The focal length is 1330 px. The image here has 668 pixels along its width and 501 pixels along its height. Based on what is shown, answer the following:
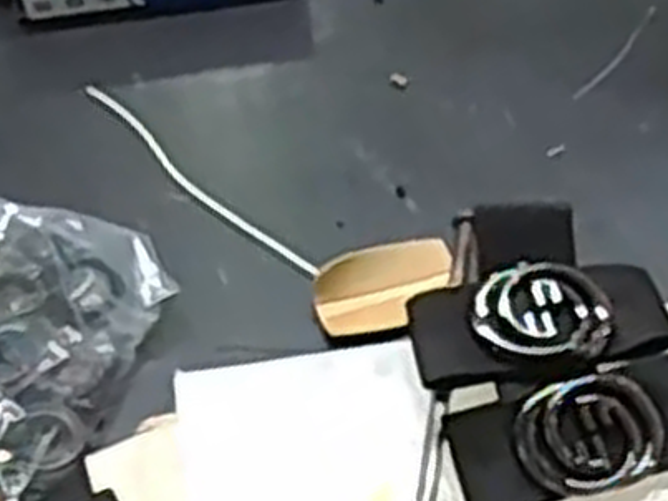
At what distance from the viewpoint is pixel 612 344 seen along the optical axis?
0.329 metres

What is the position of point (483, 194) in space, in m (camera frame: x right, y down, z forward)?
(0.048, -0.018, 0.435)

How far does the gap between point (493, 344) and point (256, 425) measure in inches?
2.40

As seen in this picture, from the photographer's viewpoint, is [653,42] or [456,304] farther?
[653,42]

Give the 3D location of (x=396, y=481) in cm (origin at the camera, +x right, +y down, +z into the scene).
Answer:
(1.5, 5.4, 31.8)

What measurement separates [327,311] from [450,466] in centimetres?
9.7

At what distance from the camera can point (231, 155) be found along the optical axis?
44.6 cm

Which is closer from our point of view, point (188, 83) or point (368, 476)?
point (368, 476)

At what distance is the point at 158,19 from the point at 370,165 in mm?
107

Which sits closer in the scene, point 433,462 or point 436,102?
point 433,462

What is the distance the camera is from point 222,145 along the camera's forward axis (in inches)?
17.71

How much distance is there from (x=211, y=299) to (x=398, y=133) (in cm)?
9.1

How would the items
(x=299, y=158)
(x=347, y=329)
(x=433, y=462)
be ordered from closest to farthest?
(x=433, y=462), (x=347, y=329), (x=299, y=158)

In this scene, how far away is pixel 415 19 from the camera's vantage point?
485mm

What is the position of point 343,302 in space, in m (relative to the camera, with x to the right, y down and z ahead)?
(0.003, 0.016, 0.403)

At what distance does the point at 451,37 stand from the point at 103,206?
14.2 centimetres

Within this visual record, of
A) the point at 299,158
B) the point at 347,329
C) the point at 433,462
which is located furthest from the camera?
the point at 299,158

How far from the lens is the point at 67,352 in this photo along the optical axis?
0.384 metres

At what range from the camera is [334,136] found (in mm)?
452

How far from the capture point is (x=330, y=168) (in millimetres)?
443

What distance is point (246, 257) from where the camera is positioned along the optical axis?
0.420m

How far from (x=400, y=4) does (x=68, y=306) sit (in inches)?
7.06

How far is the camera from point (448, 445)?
0.317 meters
